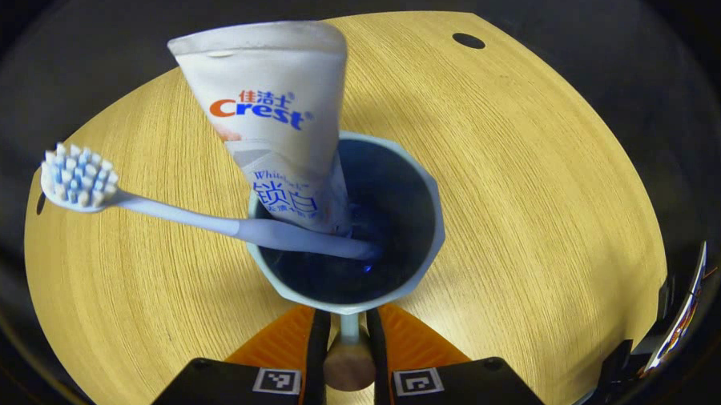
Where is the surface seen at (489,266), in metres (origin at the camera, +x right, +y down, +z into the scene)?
(0.110, 0.061, 0.192)

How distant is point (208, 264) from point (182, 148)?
152 millimetres

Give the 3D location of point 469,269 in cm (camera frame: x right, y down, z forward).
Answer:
(9.0, 6.2, 19.1)

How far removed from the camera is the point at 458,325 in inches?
6.88

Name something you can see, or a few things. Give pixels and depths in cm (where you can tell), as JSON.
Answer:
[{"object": "pale blue cup", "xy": [424, 204]}, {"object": "wooden desktop", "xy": [525, 170], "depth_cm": 22.2}, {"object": "light blue toothbrush", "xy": [156, 206]}, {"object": "white toothpaste tube", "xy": [272, 110]}]

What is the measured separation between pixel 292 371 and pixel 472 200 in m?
0.200

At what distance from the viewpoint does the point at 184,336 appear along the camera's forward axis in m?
0.168

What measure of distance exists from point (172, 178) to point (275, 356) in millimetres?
240

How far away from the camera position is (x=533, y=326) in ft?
0.560

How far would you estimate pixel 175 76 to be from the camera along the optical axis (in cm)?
26.8

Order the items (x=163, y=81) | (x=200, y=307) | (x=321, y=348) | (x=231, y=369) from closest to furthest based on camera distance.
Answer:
(x=231, y=369) < (x=321, y=348) < (x=200, y=307) < (x=163, y=81)

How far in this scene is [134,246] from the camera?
0.640ft

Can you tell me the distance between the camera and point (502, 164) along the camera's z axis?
22.4 centimetres

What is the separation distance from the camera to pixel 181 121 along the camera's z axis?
243mm

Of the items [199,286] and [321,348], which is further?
[199,286]

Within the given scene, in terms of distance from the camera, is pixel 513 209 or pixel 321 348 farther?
pixel 513 209

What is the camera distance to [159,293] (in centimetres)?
18.1

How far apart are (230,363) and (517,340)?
8.98 inches
